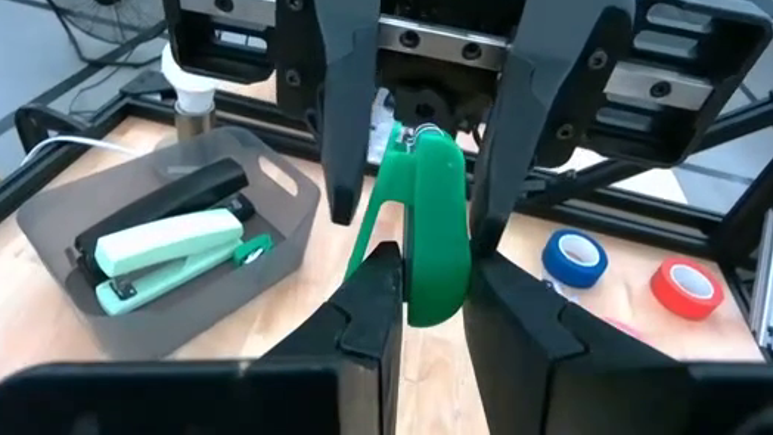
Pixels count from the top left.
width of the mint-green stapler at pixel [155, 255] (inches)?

Approx. 2.2in.

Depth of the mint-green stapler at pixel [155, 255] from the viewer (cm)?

Approx. 36.5cm.

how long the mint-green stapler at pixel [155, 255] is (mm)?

Approx. 110mm.

